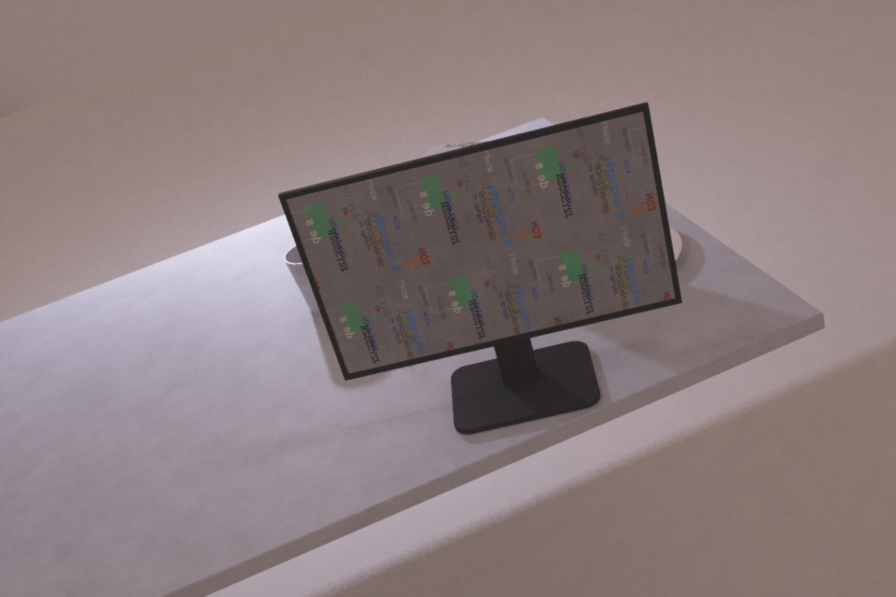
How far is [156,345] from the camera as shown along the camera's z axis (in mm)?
2130

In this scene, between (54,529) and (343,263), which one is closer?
(343,263)

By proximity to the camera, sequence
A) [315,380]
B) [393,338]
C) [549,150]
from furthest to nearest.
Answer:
[315,380] > [393,338] > [549,150]

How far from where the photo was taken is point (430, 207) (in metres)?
1.56

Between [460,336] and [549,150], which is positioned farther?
[460,336]

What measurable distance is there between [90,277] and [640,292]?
2830mm

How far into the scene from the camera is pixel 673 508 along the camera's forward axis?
2320 mm

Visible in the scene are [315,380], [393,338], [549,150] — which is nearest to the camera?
[549,150]

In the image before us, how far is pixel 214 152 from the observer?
4.78 meters

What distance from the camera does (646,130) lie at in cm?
151.5

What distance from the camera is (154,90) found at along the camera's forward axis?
578.3cm

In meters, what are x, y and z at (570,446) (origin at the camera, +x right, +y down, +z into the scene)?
(0.277, 0.334, 2.570)

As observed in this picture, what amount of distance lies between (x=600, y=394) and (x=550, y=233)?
254 mm

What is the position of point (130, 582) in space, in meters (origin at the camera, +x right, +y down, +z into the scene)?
(-0.438, 0.392, 1.567)

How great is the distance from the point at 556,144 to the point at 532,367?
0.37 metres

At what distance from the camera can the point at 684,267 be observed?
6.243ft

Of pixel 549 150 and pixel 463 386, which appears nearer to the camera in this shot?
pixel 549 150

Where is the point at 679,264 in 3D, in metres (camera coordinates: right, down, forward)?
(0.391, -0.057, 1.914)

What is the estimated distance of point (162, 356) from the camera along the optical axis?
2087mm

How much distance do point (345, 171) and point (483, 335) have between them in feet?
8.79

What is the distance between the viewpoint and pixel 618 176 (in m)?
1.55

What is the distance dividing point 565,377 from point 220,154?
10.891 feet

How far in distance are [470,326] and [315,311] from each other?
1.667 ft
